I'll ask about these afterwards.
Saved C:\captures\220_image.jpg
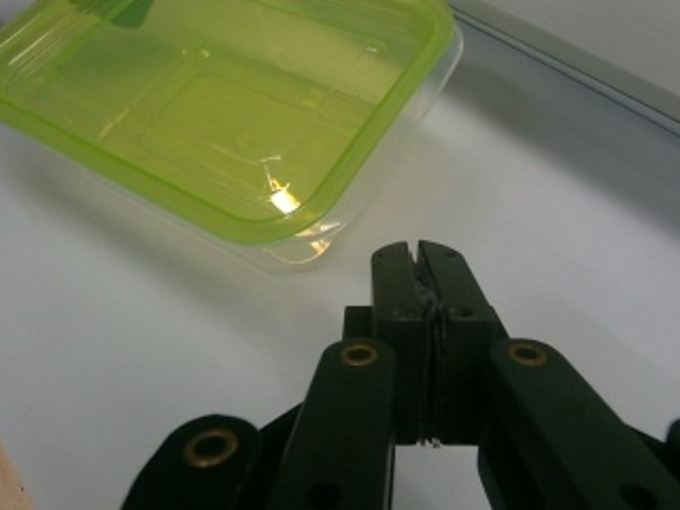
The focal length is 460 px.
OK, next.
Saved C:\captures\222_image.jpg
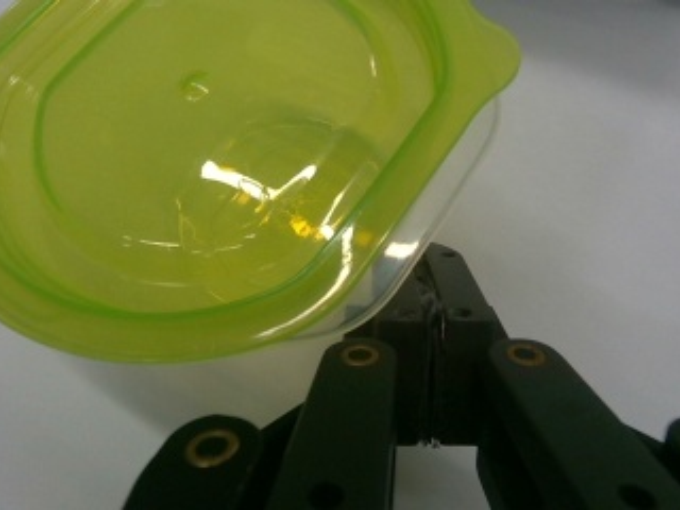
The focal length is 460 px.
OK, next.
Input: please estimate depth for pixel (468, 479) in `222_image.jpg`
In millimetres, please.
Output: Approximately 113 mm.
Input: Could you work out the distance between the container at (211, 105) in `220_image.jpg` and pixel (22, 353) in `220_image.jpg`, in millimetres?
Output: About 123 mm apart.
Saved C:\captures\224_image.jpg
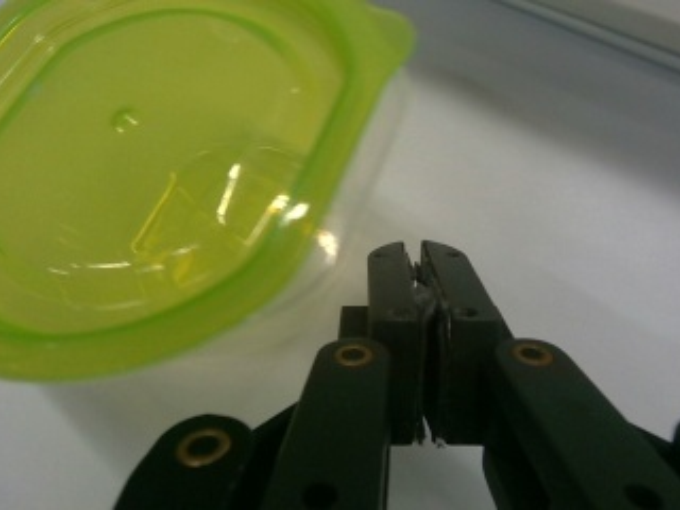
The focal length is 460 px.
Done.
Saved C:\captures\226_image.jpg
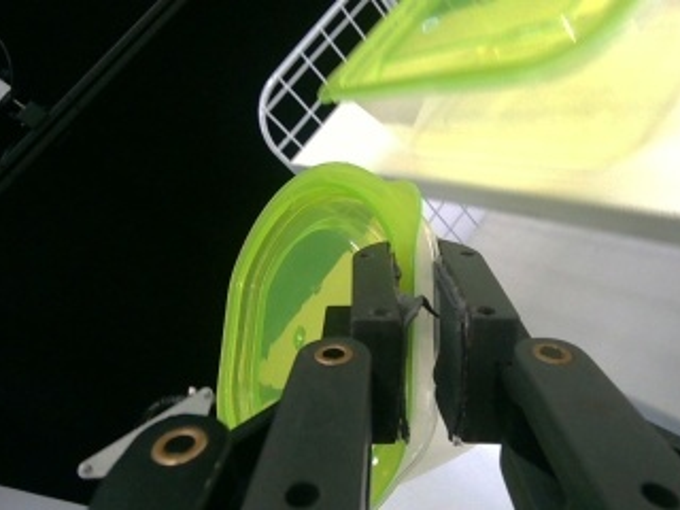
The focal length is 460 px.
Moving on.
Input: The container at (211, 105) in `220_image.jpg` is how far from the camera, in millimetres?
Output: The camera is 210 mm from the container at (211, 105) in `220_image.jpg`.
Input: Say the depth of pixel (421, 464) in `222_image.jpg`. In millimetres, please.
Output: It's 115 mm away.
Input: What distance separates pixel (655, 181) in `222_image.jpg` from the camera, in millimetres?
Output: About 126 mm from the camera.
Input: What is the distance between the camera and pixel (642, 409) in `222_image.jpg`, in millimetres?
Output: Somewhere near 107 mm.
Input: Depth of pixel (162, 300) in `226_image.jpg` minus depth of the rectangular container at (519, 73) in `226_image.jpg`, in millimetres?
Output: Roughly 1087 mm farther from the camera.
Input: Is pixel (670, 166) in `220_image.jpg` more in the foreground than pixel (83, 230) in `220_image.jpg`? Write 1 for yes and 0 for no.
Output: 1
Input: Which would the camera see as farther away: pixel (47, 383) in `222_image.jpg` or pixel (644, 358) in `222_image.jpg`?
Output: I think pixel (47, 383) in `222_image.jpg`.
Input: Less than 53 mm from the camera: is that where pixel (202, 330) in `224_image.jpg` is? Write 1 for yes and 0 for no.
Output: 0
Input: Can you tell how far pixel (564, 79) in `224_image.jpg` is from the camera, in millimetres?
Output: It's about 148 mm away.
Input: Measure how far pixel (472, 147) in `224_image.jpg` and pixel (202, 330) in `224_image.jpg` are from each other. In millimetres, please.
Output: The distance is about 98 mm.
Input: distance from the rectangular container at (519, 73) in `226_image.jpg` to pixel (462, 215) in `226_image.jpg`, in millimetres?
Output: I'd say 359 mm.
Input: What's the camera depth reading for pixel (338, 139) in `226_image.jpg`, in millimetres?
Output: Pixel (338, 139) in `226_image.jpg` sits about 314 mm away.
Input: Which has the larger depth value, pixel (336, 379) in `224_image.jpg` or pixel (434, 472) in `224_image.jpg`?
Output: My answer is pixel (434, 472) in `224_image.jpg`.
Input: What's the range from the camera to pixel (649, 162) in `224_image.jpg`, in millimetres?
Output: I'd say 131 mm.
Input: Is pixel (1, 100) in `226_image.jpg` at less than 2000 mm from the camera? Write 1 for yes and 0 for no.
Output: 1
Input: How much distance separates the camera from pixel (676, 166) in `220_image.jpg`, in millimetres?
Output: Around 163 mm.
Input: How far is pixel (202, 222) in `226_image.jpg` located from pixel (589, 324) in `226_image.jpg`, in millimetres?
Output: Around 1046 mm, point to point.
